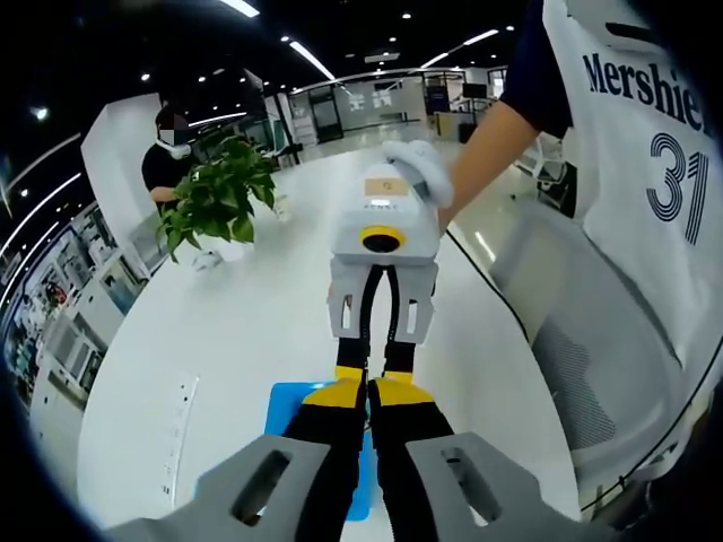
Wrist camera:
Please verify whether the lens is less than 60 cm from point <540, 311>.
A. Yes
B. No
A. Yes
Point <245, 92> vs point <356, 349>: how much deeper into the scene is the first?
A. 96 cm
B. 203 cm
A. 96 cm
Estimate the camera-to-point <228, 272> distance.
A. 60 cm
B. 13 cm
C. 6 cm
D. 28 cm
A. 60 cm
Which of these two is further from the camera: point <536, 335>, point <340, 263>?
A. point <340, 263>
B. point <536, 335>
B. point <536, 335>
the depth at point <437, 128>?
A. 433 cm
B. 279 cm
A. 433 cm
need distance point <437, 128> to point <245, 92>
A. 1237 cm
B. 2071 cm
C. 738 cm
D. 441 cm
D. 441 cm
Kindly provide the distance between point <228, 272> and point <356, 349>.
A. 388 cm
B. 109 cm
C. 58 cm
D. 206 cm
C. 58 cm
